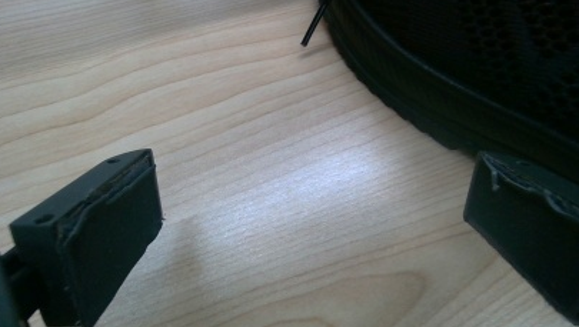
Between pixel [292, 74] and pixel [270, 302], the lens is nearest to pixel [270, 302].
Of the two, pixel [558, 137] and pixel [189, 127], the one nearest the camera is pixel [558, 137].
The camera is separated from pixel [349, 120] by 5.4 inches.
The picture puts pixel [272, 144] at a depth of 5.1 inches.
